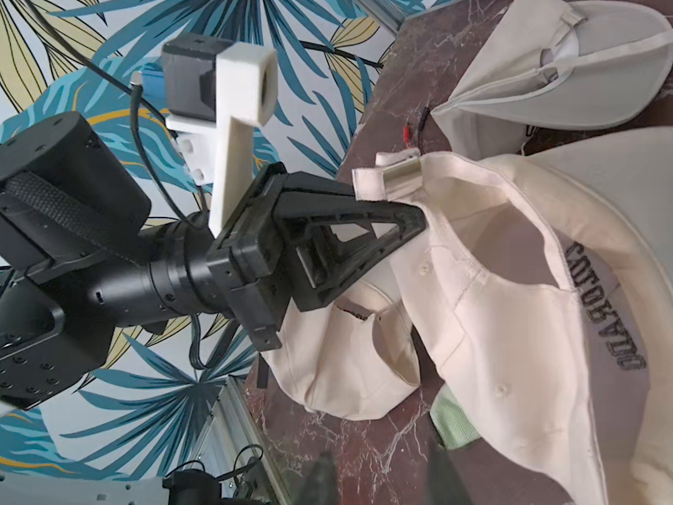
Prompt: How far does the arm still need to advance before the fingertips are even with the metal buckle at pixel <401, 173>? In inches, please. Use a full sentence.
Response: The axial distance from the jaws to the metal buckle at pixel <401, 173> is 6.0 inches.

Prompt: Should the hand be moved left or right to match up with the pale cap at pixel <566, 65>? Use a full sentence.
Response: Horizontally, the pale cap at pixel <566, 65> is offset from the gripper to the right.

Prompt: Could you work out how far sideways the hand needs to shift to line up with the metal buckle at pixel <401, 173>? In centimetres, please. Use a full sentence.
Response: For the fingers to line up with the metal buckle at pixel <401, 173>, the hand should shift 1.1 centimetres to the right.

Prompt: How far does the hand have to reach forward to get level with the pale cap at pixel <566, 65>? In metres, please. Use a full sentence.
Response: Looking down the gripper's axis, the fingertips are behind the pale cap at pixel <566, 65> by 0.363 metres.

